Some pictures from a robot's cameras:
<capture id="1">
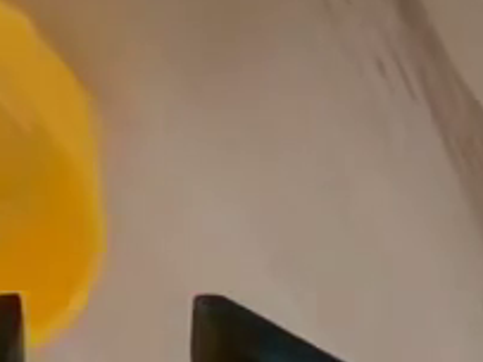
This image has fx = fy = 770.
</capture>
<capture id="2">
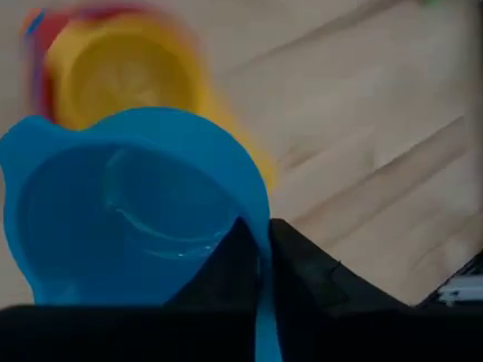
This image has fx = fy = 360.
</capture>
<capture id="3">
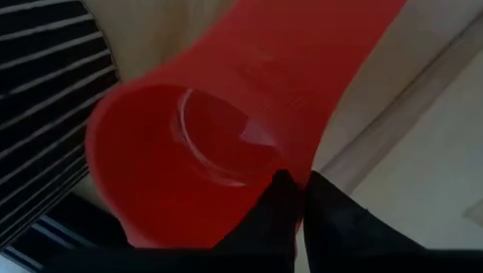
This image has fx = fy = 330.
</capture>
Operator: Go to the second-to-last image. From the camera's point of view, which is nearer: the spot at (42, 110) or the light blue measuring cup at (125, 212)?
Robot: The light blue measuring cup at (125, 212).
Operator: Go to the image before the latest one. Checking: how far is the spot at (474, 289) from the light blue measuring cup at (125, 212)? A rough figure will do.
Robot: 454 mm.
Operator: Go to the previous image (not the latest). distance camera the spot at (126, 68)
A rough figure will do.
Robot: 172 mm.
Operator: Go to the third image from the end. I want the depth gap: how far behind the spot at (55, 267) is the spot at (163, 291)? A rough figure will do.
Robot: 28 mm.
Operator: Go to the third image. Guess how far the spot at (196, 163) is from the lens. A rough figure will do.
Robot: 142 mm.
